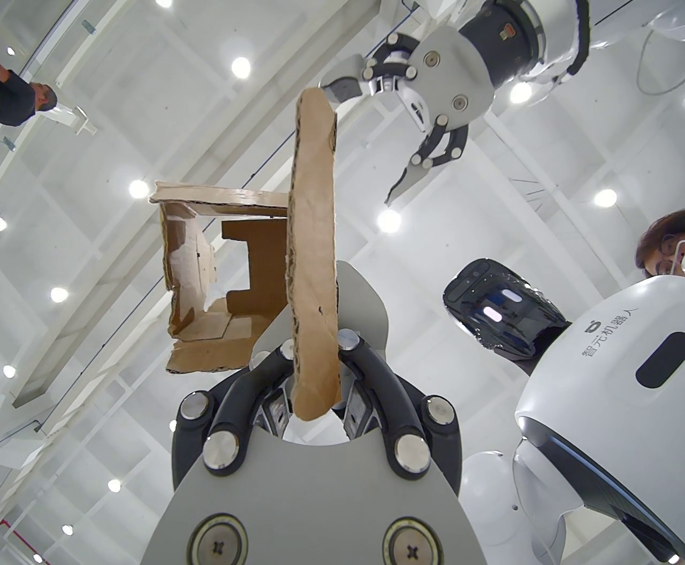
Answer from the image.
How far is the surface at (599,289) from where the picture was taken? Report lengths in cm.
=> 356.3
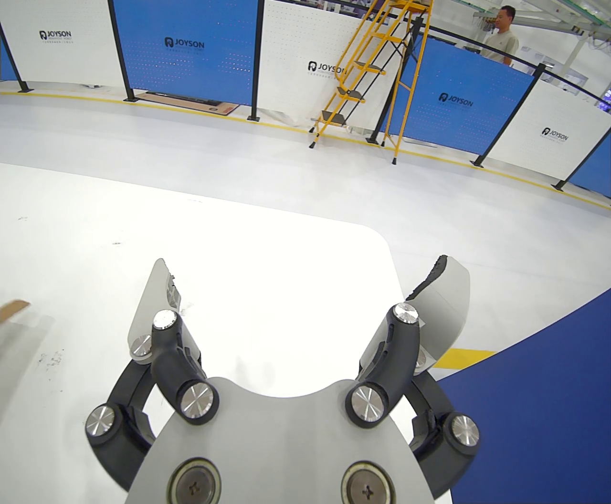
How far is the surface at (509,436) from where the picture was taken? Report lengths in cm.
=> 45.8
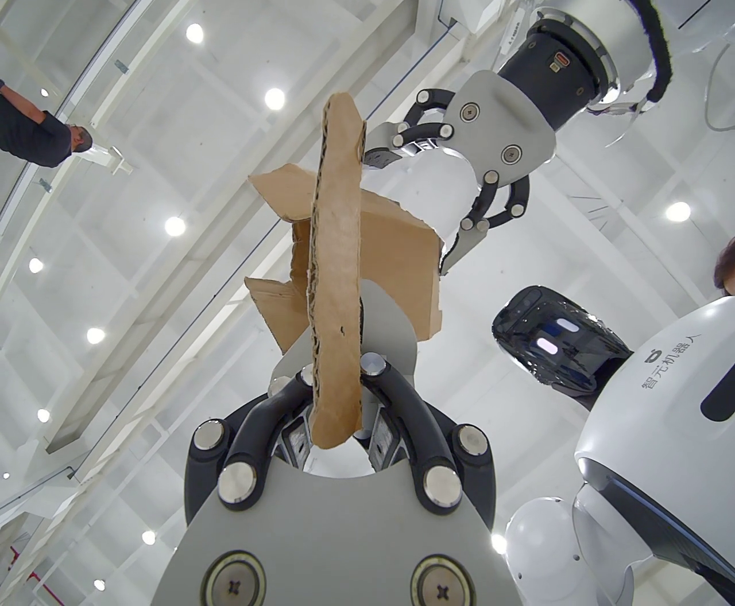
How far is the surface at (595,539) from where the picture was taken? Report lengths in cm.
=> 27.0
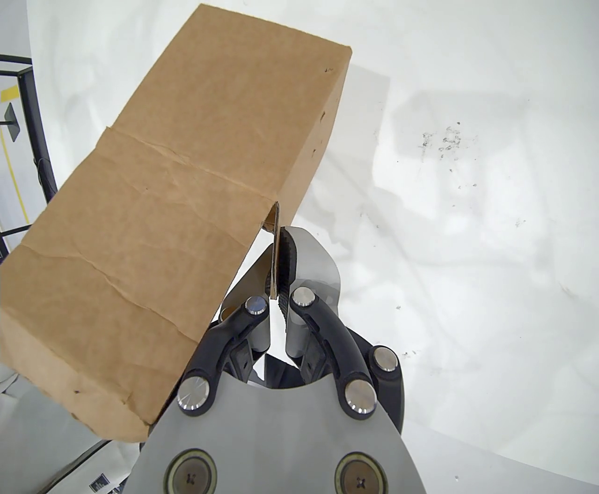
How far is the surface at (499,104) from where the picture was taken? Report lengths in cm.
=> 12.5
